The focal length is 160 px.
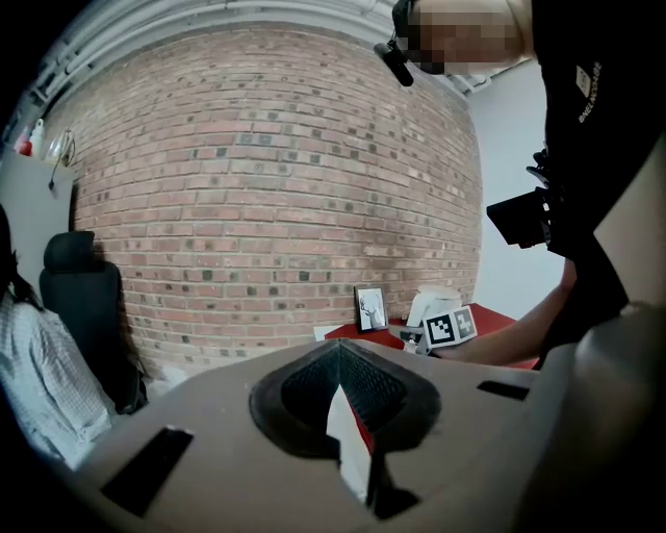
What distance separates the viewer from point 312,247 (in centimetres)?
60.6

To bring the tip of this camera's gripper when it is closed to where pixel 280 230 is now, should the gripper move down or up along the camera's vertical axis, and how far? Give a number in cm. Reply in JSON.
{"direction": "up", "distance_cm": 17.5}

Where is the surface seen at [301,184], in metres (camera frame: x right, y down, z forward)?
(-0.127, -0.299, 0.553)

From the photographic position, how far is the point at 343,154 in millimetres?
579

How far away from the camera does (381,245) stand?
69.5 cm

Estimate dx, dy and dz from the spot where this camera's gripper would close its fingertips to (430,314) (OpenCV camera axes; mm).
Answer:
(252, 88, 269)

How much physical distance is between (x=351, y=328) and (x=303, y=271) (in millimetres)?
329

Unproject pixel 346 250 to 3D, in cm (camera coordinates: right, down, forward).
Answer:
(4.6, -5.4, 64.8)

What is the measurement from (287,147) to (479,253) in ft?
4.736

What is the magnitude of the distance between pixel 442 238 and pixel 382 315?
585mm

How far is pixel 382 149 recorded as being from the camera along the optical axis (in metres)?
0.623

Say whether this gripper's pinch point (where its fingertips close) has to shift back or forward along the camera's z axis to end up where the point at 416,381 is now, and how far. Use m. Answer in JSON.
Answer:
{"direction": "back", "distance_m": 0.061}

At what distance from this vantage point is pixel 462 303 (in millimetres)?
993

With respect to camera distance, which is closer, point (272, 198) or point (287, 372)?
point (287, 372)

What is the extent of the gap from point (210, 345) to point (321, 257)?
622 millimetres

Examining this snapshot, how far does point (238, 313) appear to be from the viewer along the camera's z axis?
1.823 feet

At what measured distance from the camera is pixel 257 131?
46.4 cm

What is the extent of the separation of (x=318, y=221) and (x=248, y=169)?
0.335 meters

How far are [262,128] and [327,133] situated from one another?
26.1 centimetres

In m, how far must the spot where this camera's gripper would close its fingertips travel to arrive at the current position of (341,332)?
0.566

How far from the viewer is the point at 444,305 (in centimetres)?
37.2

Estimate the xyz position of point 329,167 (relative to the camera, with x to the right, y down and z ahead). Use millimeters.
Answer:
(-22, -386, 571)

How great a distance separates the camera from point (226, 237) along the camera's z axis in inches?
19.82
